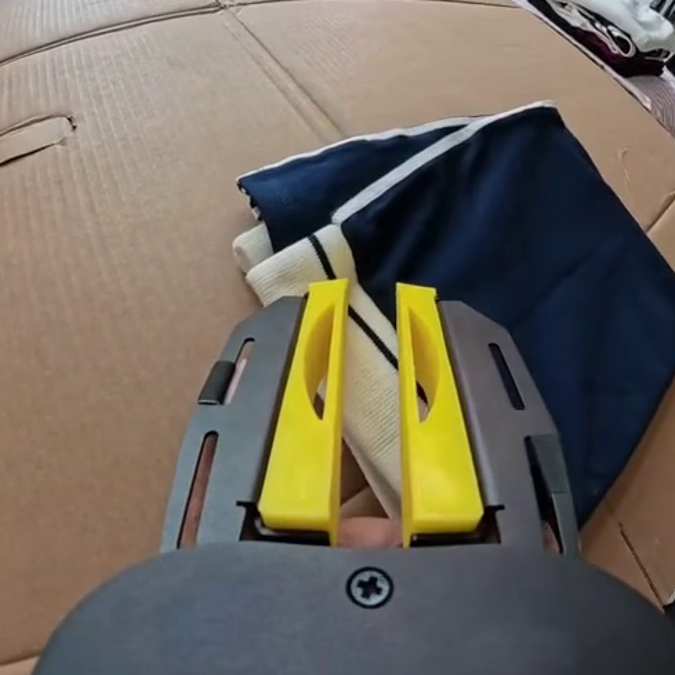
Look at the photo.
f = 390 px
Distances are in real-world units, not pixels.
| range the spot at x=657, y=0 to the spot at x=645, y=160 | 204.5 centimeters |
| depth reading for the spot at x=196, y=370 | 24.5 centimeters |
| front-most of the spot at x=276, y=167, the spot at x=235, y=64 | the spot at x=276, y=167 |
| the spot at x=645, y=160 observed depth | 49.8 centimeters |
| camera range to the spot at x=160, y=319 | 25.1 centimeters |
